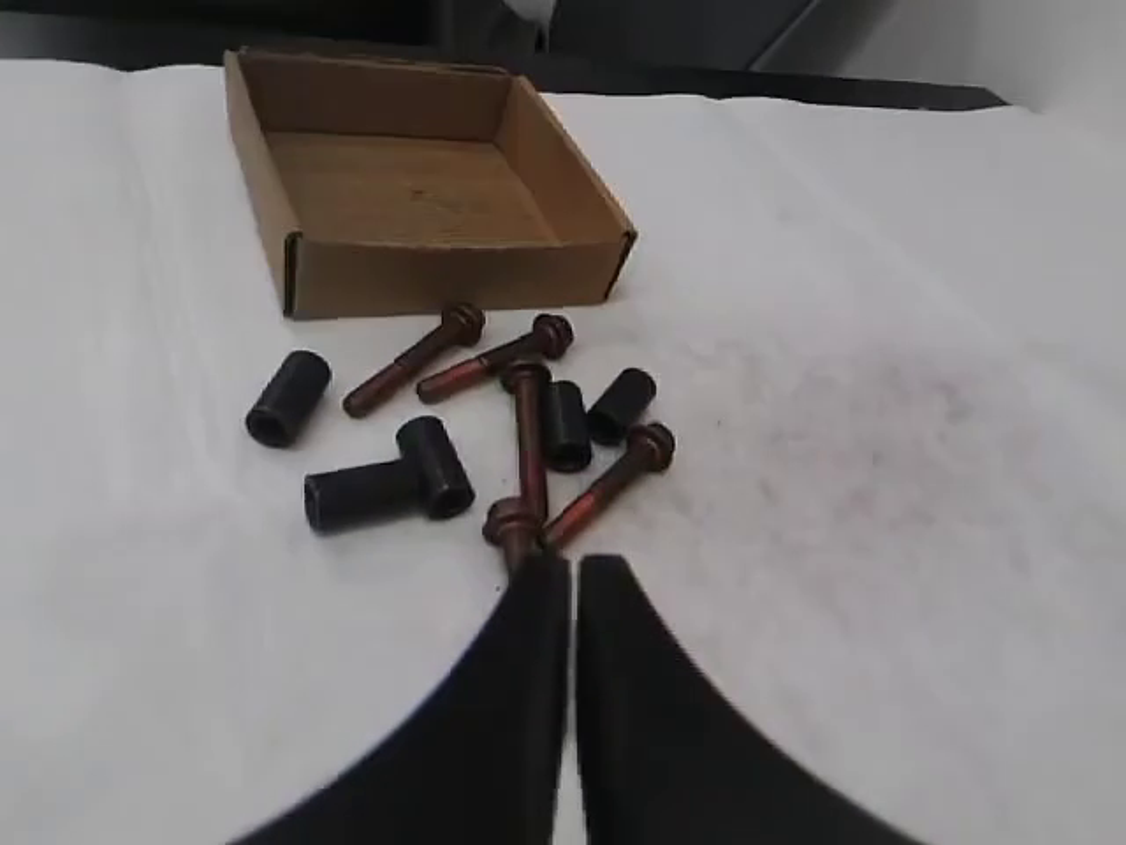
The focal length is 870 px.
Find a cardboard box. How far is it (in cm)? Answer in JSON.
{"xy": [412, 185], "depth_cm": 43.9}
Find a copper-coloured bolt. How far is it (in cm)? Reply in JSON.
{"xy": [549, 338], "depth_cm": 36.0}
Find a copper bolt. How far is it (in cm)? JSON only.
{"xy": [463, 321], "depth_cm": 35.4}
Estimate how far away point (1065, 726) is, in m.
0.297
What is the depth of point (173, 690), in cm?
23.1
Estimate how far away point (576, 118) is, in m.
0.556
